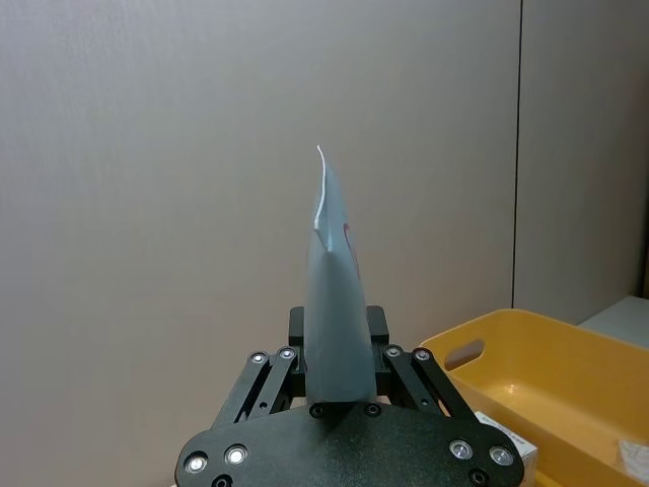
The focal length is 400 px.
pixel of the wall: <153, 152>
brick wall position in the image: Not visible
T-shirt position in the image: Not in this picture
